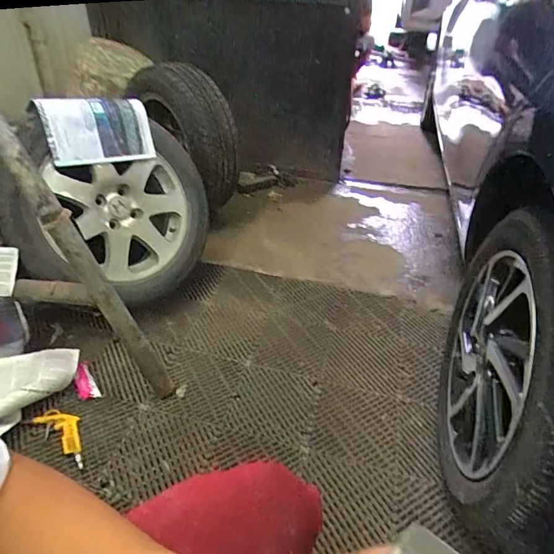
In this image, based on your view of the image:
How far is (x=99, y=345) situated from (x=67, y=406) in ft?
0.664

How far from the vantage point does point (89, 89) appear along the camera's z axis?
160.9 cm

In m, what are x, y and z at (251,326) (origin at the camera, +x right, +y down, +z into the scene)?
(-0.077, 0.148, 1.232)

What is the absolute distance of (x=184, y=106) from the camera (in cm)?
143.8

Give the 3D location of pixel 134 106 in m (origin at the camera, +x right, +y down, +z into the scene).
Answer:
(-0.390, -0.469, 1.122)

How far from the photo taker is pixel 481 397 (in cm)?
74.5

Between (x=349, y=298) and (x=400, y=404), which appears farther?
(x=349, y=298)

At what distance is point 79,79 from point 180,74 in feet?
1.697

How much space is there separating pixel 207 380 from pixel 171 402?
103 millimetres

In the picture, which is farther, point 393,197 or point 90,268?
point 393,197

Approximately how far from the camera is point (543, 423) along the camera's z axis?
19.65 inches

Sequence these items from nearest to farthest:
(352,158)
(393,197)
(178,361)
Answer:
(178,361)
(393,197)
(352,158)

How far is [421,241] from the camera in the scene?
1.674 metres

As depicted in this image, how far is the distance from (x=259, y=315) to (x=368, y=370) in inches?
14.32

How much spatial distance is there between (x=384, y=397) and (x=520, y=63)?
104.7 centimetres

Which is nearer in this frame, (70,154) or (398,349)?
(70,154)

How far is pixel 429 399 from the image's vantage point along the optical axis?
104.5 cm

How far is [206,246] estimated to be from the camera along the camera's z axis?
140.6cm

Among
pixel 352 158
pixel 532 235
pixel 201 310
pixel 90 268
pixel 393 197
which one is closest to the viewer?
pixel 532 235

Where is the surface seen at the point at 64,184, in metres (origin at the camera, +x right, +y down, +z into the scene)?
(-0.532, -0.231, 1.025)

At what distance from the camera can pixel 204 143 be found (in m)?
1.560

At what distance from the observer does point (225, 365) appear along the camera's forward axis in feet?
3.633

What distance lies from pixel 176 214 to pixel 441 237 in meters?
1.075
